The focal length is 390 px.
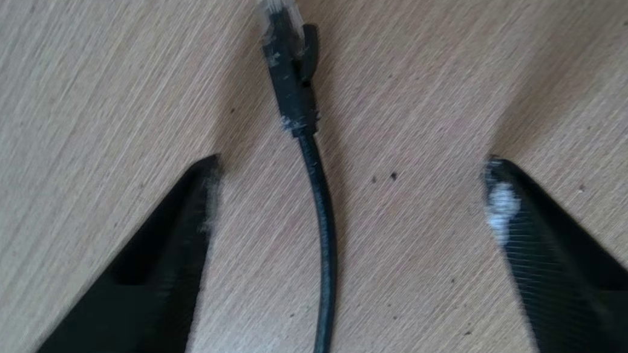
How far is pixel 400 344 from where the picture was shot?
13.6cm

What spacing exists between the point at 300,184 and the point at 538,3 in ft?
0.280

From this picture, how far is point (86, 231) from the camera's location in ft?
0.452

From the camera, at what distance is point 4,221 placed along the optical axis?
13.9 cm

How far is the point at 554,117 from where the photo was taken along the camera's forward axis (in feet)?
0.375

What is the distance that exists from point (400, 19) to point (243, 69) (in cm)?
5.0

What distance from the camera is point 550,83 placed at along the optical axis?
0.112 meters

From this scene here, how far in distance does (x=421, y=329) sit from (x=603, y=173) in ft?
0.245

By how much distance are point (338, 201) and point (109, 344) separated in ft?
0.260

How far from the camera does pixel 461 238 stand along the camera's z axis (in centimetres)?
12.2

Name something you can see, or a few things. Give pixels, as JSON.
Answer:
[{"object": "thick black ethernet cable", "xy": [326, 237]}]

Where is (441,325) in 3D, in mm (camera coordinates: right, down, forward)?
(44, 51, 132)

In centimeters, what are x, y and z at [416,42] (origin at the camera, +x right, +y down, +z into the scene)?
(2.9, -3.8, 11.1)

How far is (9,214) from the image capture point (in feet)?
0.453

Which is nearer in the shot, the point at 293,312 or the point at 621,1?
the point at 621,1

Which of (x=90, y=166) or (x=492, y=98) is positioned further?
(x=90, y=166)

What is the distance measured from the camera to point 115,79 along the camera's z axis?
0.426ft
